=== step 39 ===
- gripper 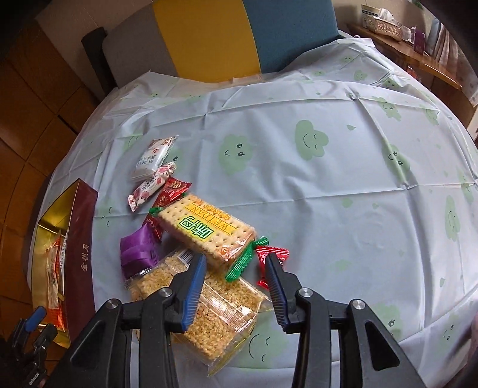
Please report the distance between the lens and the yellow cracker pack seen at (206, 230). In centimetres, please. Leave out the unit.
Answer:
15.7
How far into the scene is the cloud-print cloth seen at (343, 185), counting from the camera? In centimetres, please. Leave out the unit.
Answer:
17.2
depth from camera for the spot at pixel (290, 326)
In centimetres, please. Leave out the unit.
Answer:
6.3
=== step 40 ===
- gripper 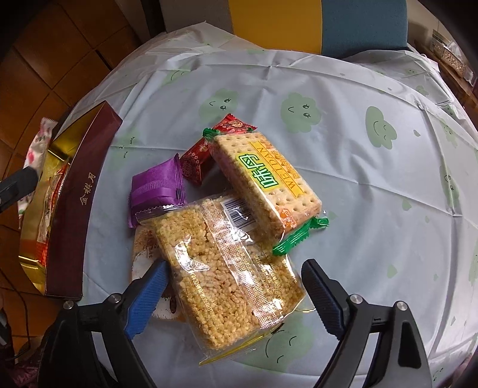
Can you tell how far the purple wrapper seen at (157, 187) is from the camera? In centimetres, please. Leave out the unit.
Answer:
13.6
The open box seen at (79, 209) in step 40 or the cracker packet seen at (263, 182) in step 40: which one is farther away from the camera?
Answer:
open box
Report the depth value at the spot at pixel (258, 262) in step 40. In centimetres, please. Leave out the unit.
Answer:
10.6
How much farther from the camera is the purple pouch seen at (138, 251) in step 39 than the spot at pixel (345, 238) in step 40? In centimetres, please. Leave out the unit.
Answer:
4.7
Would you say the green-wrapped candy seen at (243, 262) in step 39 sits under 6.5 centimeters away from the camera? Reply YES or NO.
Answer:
NO
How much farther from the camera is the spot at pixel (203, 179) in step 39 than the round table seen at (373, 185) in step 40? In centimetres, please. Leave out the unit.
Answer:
8.9
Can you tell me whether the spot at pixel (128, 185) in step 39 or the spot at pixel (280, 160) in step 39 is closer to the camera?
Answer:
spot at pixel (280, 160) in step 39
